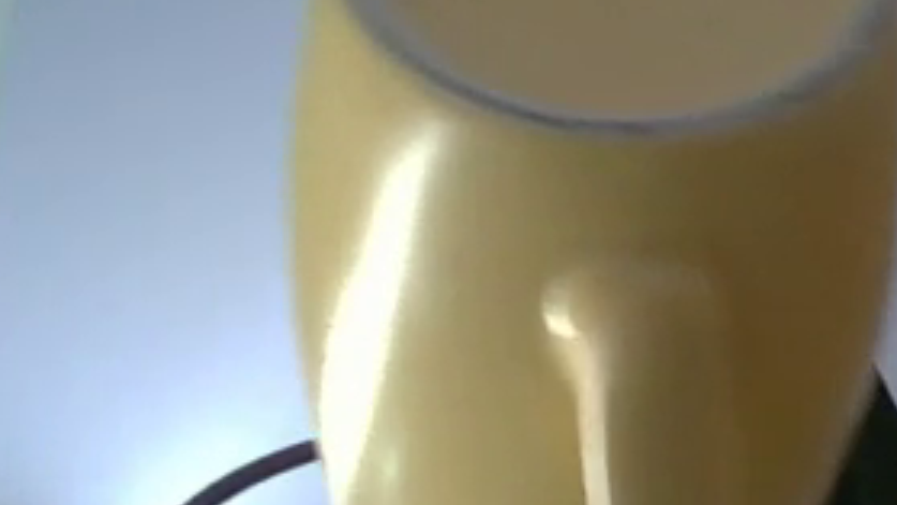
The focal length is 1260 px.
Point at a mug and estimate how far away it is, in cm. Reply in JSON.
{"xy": [602, 107], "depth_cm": 11.3}
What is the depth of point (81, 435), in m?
0.816
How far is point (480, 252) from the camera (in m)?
0.119
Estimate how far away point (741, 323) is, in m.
0.124
